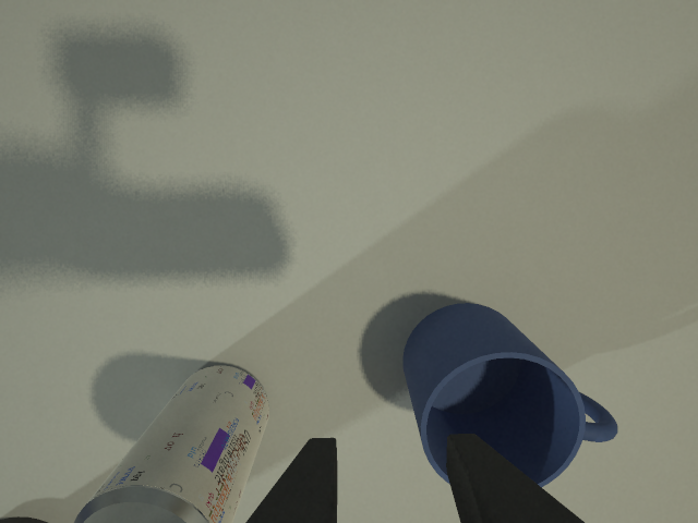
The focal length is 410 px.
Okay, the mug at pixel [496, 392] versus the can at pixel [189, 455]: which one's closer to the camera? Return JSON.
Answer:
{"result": "can"}
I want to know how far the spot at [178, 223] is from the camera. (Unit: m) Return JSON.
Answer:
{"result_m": 0.271}
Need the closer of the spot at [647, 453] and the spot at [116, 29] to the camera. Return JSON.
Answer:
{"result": "spot at [116, 29]"}
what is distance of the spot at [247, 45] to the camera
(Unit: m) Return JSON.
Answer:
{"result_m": 0.248}
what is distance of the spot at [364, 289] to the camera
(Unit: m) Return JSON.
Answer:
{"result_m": 0.279}
